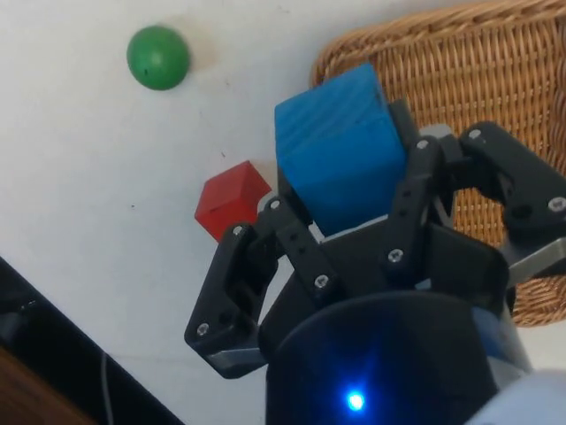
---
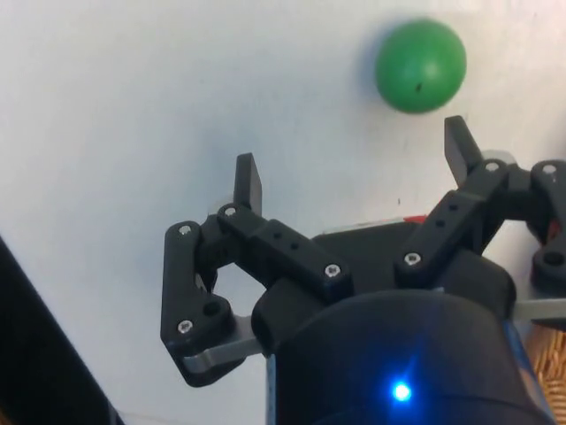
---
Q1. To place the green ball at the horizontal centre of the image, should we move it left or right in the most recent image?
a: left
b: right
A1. a

